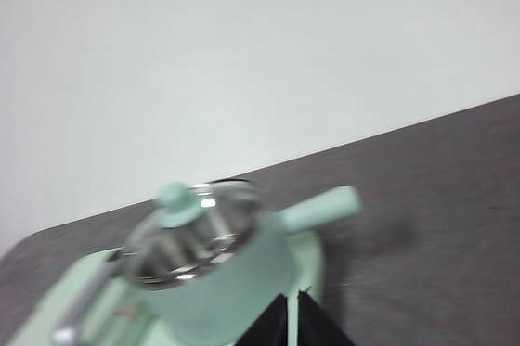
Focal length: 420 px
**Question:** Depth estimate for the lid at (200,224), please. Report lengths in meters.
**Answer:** Its depth is about 0.406 m.

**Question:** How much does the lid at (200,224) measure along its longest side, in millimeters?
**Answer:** It comes to about 151 mm.

